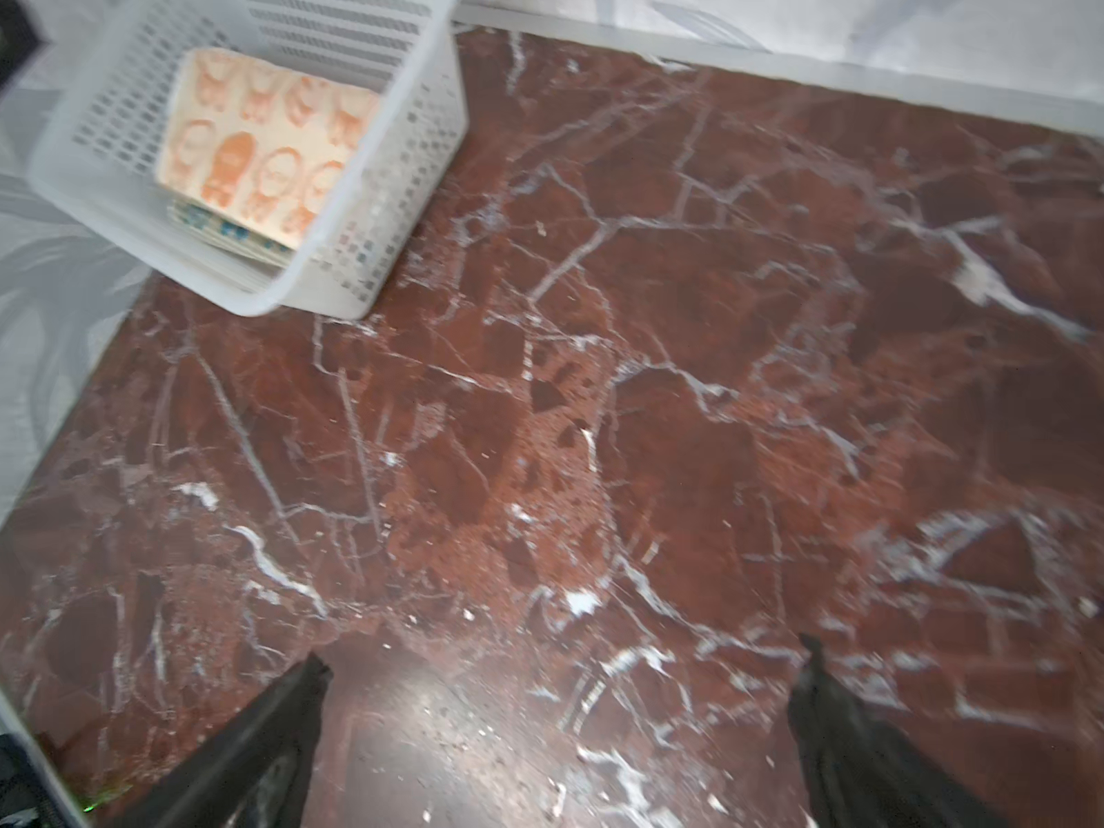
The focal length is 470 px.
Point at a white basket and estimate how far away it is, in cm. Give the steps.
Location: (380, 44)
Edge pixels: (32, 159), (450, 159)
Size in pixels = 450 − 32 = 418 px
Real size ≈ 36.4 cm
Depth = focal length × real size / size in pixels = 470 × 36.4 / 418 = 40.9 cm
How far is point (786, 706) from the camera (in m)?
0.25
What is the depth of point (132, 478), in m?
0.43
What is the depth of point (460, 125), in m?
0.39
